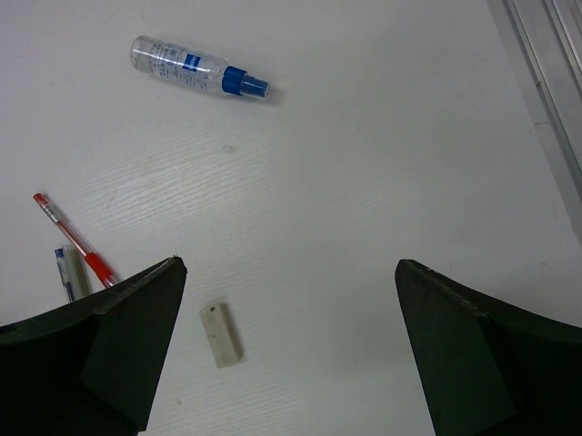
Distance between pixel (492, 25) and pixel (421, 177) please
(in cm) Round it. 14 cm
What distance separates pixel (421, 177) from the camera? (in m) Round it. 0.30 m
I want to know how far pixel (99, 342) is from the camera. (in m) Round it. 0.09 m
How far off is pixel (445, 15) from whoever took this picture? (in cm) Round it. 31 cm
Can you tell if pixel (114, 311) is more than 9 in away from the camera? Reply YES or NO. NO
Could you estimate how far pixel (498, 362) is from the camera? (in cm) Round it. 7 cm
